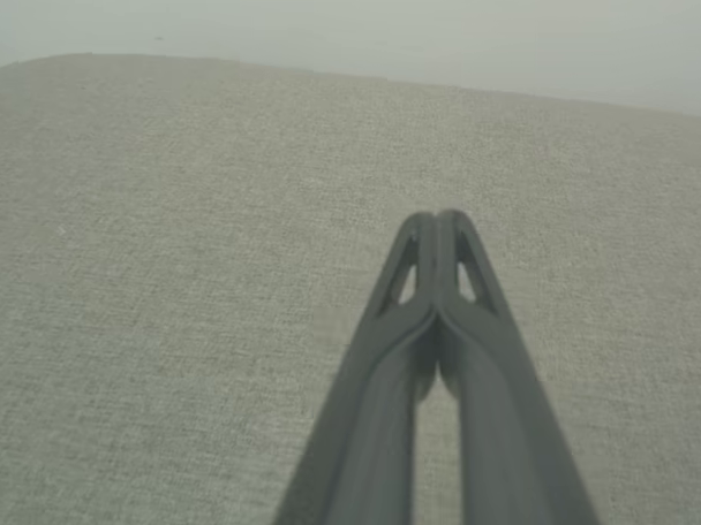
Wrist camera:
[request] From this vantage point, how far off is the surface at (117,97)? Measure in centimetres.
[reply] 43.3 cm
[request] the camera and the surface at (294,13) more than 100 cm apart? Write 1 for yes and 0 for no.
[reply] 0
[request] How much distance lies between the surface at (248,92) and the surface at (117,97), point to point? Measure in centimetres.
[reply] 9.2 cm
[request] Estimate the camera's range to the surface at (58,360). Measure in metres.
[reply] 0.249 m
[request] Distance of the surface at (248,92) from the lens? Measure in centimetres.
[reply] 44.0 cm
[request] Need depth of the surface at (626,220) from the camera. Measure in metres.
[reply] 0.302 m
